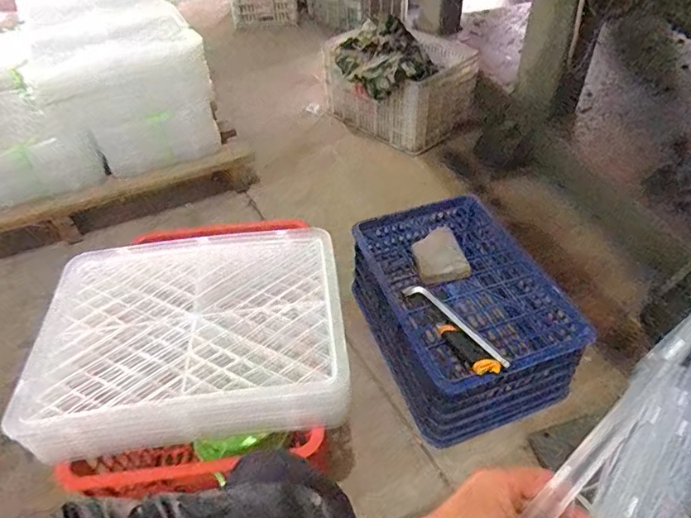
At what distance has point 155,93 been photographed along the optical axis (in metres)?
1.334

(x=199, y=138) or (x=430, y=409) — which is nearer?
(x=430, y=409)

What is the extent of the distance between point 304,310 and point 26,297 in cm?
87.4

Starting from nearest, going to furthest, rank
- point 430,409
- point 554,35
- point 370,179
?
point 430,409 < point 554,35 < point 370,179

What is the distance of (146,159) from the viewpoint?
4.515 feet

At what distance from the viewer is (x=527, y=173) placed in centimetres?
140.6

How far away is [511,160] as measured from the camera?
56.87 inches

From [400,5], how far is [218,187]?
138.0 centimetres

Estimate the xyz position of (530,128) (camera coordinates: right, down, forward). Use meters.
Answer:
(0.549, -0.387, 1.402)

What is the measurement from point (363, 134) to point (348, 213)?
336 millimetres

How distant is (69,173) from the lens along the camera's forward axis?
4.443 ft

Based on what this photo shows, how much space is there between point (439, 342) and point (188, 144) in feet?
3.043

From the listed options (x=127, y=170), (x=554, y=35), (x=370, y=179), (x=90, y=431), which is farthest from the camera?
(x=370, y=179)

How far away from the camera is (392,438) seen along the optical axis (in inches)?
36.83

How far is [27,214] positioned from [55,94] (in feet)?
1.056

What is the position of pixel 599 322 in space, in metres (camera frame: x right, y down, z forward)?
(0.607, 0.151, 1.117)

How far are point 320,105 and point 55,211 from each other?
3.059 feet

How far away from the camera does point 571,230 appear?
50.54 inches

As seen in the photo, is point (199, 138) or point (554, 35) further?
point (199, 138)

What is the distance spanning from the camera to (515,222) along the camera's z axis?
141.1cm

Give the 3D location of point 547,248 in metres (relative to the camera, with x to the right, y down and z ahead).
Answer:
(0.567, -0.029, 1.321)

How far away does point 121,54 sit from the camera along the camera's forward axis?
1289mm

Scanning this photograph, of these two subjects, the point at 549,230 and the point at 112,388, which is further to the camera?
the point at 549,230
